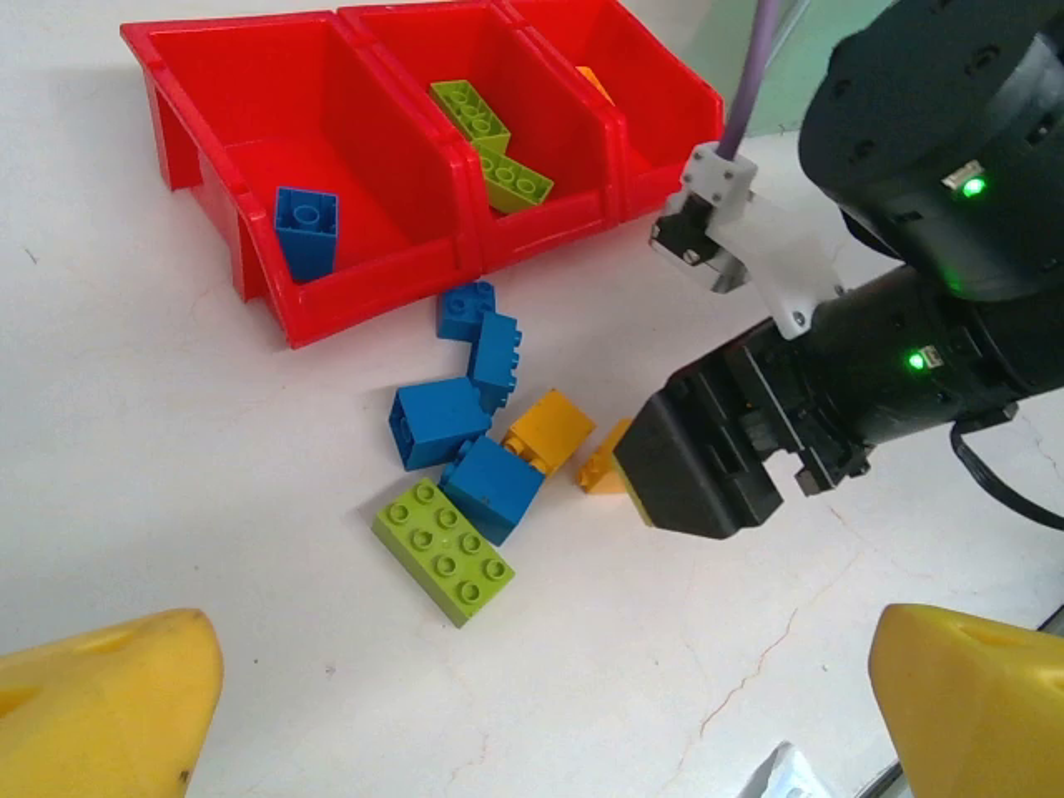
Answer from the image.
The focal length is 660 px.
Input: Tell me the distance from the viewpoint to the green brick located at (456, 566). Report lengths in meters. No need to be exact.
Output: 0.29 m
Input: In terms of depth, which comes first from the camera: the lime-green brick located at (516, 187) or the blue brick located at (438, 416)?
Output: the blue brick
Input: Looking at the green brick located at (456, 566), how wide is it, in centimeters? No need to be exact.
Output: 3 cm
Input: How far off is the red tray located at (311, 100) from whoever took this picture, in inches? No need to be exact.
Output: 16 in
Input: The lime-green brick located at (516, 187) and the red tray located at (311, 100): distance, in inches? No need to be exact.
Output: 6 in
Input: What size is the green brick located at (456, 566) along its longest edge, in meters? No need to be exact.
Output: 0.06 m
